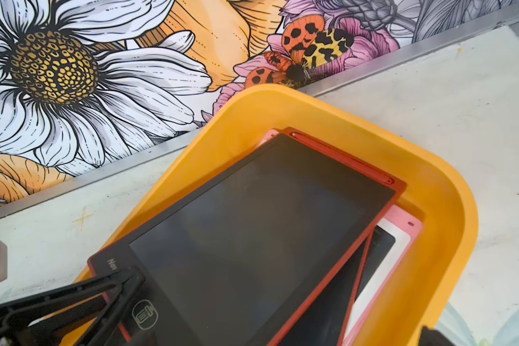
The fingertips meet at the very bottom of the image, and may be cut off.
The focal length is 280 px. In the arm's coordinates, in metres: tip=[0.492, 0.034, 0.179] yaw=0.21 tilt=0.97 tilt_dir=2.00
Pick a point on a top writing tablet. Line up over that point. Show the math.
Top writing tablet: pixel (263, 232)
Going straight down, the gripper lands at: (342, 339)
Offset right in the image ≈ -0.053 m
Offset up in the image ≈ 0.070 m
Image right, in the arm's axes = (cos(yaw), sin(yaw)) = (cos(0.21), sin(0.21)) = (0.978, 0.208)
Image up, in the arm's axes = (-sin(yaw), cos(yaw)) = (-0.208, 0.978)
Move = offset right * image right + offset up * image up = -0.053 * (0.978, 0.208) + 0.070 * (-0.208, 0.978) = (-0.066, 0.057) m
New position = tip + move = (0.492, 0.034) + (-0.066, 0.057) = (0.426, 0.091) m
Distance to move = sqrt((-0.066)^2 + 0.057^2) = 0.087 m
Lined up before the move (within 0.02 m)? 0.087 >= 0.02, so no
